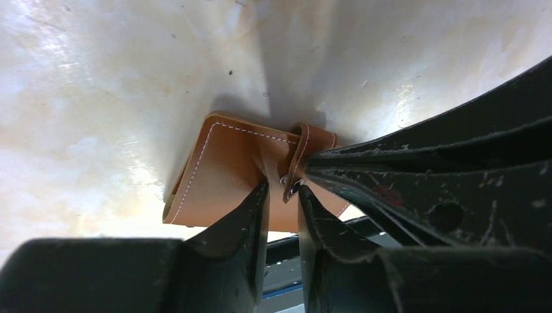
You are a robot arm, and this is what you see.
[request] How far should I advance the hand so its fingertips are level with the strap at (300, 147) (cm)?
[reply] Roughly 1.0 cm
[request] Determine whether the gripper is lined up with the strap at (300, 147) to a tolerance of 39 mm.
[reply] Yes
